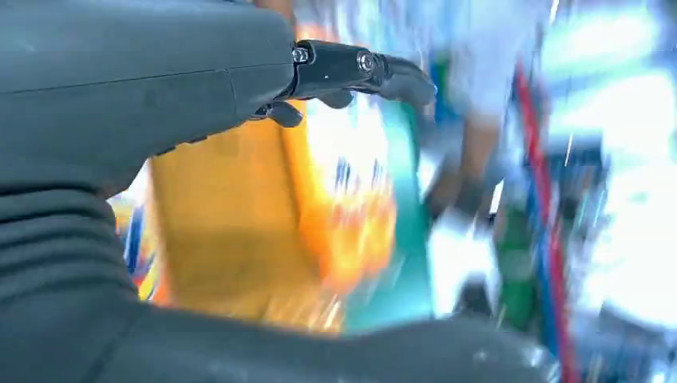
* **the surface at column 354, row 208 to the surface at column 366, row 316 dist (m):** 0.18
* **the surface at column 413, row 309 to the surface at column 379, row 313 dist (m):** 0.12
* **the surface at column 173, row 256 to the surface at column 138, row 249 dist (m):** 0.03
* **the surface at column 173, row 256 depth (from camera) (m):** 0.27
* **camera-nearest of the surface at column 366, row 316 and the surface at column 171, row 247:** surface at column 171, row 247
